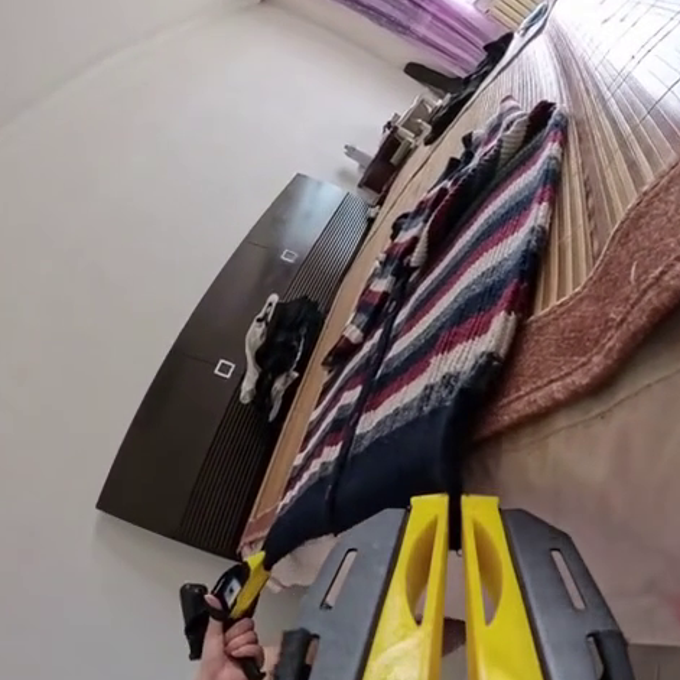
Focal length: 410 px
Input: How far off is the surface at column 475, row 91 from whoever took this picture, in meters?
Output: 1.61 m
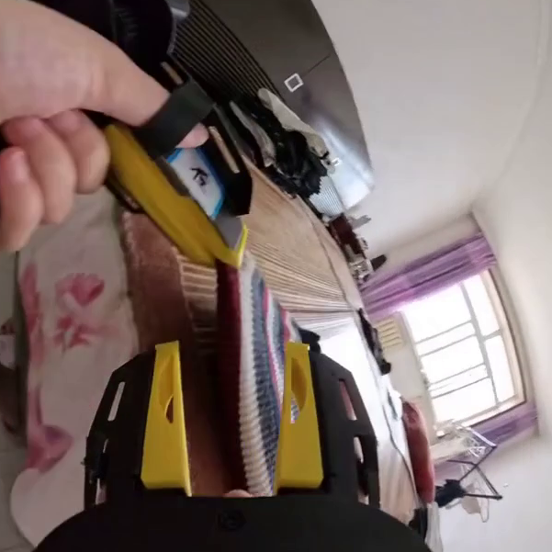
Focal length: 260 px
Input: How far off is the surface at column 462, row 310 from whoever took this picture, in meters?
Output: 4.82 m
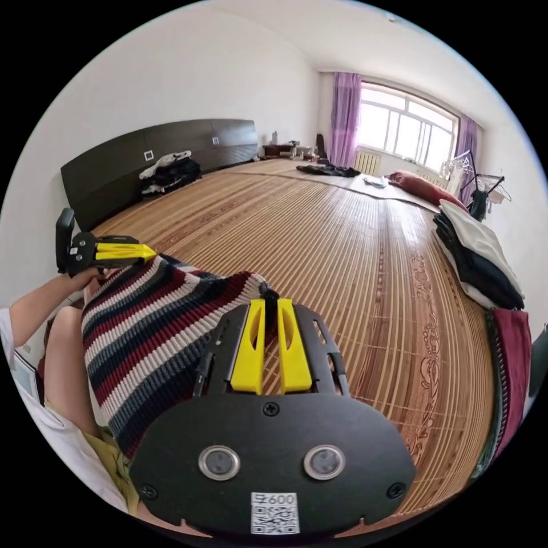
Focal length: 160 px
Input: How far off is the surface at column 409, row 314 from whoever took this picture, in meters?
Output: 0.28 m
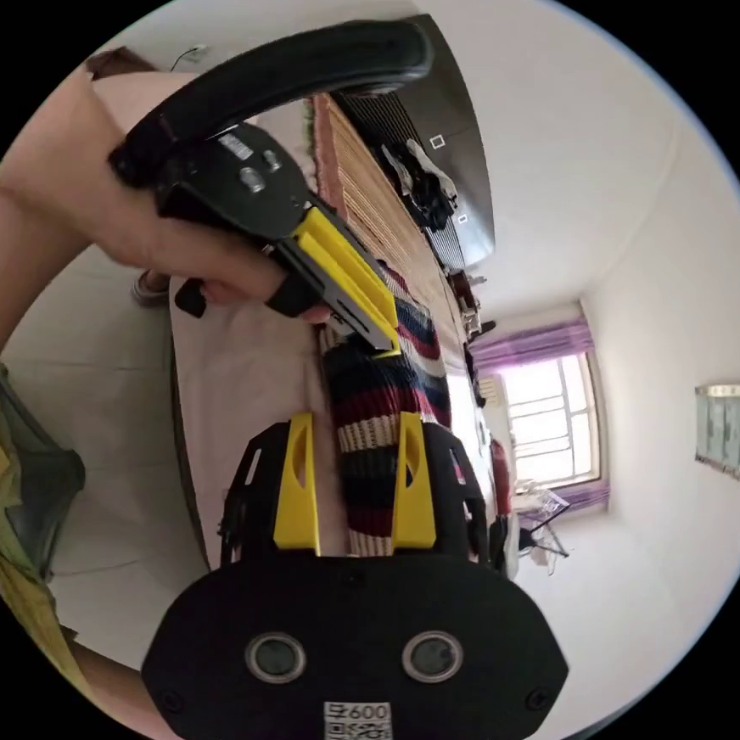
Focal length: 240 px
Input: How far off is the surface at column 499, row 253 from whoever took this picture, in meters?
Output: 2.76 m
